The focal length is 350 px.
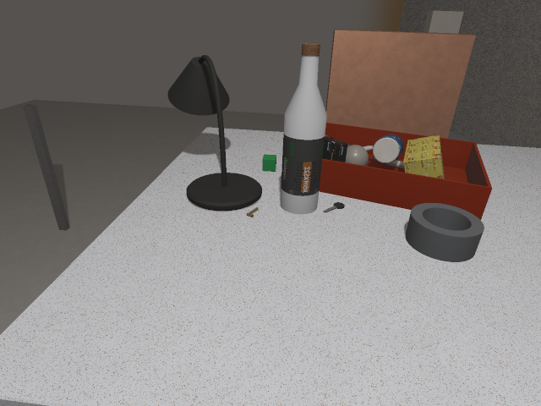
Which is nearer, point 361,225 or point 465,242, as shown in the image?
point 465,242

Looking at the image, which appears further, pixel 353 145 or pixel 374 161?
pixel 374 161

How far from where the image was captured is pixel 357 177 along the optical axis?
28.76 inches

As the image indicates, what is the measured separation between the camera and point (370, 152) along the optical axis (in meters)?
0.99

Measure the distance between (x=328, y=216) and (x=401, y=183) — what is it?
16.3 cm

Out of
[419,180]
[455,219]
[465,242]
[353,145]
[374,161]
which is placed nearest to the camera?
[465,242]

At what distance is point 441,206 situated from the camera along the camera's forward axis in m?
0.63

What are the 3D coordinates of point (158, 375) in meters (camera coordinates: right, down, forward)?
(-0.118, 0.182, 0.371)

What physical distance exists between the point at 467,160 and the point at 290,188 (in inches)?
21.07

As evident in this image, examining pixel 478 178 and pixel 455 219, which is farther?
pixel 478 178

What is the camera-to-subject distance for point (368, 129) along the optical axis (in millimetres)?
970

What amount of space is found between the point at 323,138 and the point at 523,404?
45.4 cm

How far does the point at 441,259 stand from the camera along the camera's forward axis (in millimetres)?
565

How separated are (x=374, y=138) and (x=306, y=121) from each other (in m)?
0.44

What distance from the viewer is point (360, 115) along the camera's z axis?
2.24 metres

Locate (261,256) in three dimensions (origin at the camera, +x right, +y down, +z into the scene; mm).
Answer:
(-14, 86, 561)

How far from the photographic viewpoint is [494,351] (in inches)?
16.22

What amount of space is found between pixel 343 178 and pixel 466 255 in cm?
27.6

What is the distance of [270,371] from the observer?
0.38m

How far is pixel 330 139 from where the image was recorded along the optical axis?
85.3 centimetres

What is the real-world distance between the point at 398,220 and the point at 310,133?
24.4 cm

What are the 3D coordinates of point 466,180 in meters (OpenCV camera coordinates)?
(0.474, -0.054, 0.852)

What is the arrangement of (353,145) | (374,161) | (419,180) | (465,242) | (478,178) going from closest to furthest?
(465,242) → (419,180) → (478,178) → (353,145) → (374,161)
